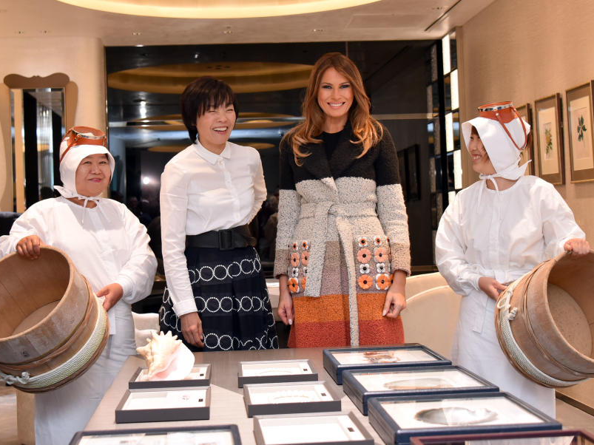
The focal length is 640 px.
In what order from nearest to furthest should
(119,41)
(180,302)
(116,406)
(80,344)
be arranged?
(116,406) < (80,344) < (180,302) < (119,41)

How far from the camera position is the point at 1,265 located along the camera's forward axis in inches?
66.2

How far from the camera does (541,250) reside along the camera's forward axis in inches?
79.4

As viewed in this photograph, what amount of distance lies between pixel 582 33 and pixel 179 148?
4.27 meters

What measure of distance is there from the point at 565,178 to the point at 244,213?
10.2 ft

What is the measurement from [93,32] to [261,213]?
2535 millimetres

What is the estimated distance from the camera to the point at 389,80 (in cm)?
702

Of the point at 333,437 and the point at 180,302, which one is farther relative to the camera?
the point at 180,302

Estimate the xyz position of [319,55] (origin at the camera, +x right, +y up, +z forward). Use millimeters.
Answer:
(242, 1816, 6967)

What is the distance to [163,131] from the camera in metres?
7.01

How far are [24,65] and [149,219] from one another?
200 cm

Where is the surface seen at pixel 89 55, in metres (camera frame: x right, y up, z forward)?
(-2.11, 1.70, 6.53)

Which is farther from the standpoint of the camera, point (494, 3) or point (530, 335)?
point (494, 3)

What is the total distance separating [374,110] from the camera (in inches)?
275

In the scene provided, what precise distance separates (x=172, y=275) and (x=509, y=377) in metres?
1.12

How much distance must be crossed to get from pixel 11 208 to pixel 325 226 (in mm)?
5229

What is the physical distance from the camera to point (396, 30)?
6570 mm

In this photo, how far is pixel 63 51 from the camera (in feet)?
21.4

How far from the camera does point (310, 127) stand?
7.71 ft

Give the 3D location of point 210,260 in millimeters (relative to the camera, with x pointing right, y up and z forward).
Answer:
(-303, -133, 2245)

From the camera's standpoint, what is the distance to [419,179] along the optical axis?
702cm

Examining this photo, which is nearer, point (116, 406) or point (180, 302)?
point (116, 406)

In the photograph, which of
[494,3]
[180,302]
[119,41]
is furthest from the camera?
[119,41]
